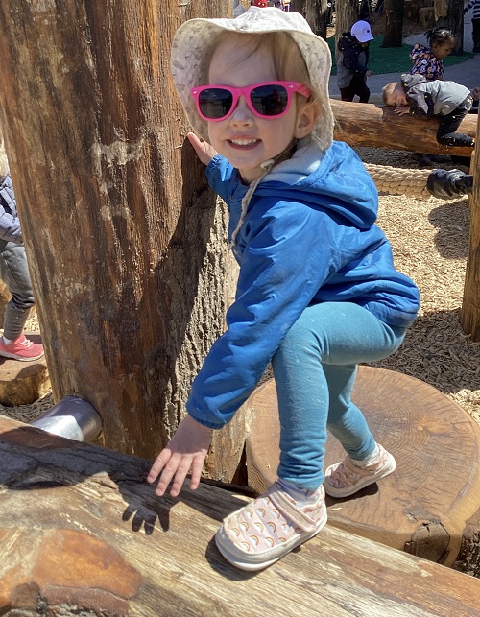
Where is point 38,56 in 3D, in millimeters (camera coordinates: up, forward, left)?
(487, 1295, 388)

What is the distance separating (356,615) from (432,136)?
5.22 metres

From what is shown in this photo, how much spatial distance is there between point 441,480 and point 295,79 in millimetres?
1163

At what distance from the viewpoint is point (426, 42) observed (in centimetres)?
1481

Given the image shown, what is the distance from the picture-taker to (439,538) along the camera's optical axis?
5.66 ft

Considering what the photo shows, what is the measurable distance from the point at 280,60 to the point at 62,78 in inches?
16.7

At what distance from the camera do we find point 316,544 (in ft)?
3.87

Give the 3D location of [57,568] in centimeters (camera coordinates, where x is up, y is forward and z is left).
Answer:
(-42, 108, 30)

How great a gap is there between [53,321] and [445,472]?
1.14 metres

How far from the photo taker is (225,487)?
1485 millimetres

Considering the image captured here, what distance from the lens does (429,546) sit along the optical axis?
5.68ft

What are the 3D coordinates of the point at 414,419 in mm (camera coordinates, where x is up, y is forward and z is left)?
(-349, 2102, -546)

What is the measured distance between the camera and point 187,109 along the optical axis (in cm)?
140

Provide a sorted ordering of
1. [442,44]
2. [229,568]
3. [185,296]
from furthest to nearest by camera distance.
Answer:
[442,44] > [185,296] > [229,568]

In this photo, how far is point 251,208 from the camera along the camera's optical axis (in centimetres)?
137

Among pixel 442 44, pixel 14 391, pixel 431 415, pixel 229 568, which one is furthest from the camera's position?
pixel 442 44

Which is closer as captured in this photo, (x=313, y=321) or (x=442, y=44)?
(x=313, y=321)

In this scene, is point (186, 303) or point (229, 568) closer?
point (229, 568)

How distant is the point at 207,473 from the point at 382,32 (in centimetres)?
1752

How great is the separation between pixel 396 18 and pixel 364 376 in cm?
1416

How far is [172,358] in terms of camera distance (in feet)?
5.34

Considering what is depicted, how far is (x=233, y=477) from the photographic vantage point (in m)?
2.04

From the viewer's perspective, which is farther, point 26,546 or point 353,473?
point 353,473
